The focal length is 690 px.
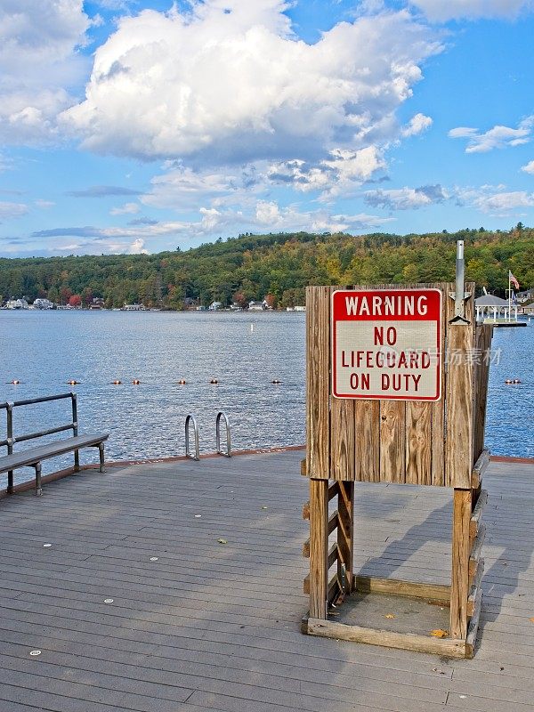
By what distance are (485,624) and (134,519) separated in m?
3.89

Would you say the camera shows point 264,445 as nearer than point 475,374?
No

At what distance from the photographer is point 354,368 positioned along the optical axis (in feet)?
15.2

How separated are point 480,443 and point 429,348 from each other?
1103mm

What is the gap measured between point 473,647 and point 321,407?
1.81 meters

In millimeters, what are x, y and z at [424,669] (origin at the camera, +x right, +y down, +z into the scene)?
(970, 1938, 4281)

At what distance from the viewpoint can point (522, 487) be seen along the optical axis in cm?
874

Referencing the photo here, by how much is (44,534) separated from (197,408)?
862 inches

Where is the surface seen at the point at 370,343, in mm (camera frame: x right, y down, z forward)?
(685, -79, 4578)

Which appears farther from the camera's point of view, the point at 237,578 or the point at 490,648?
the point at 237,578

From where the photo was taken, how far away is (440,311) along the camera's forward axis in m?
4.40

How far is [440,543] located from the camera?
6.70 m

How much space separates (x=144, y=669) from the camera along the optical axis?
4305 mm

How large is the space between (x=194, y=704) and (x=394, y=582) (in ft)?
6.65

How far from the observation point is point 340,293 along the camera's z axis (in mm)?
4633

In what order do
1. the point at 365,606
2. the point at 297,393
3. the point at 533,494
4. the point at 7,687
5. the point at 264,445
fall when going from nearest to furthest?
the point at 7,687 < the point at 365,606 < the point at 533,494 < the point at 264,445 < the point at 297,393

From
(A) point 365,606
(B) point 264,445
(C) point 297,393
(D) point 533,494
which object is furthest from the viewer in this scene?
(C) point 297,393

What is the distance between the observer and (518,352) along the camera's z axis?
2498 inches

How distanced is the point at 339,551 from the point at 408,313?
202 cm

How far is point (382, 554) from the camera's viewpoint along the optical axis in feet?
21.0

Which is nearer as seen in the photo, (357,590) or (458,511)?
(458,511)

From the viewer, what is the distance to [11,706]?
12.8 feet

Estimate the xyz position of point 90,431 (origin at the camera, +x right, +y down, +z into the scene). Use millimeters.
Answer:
(-6118, 2604, 24000)
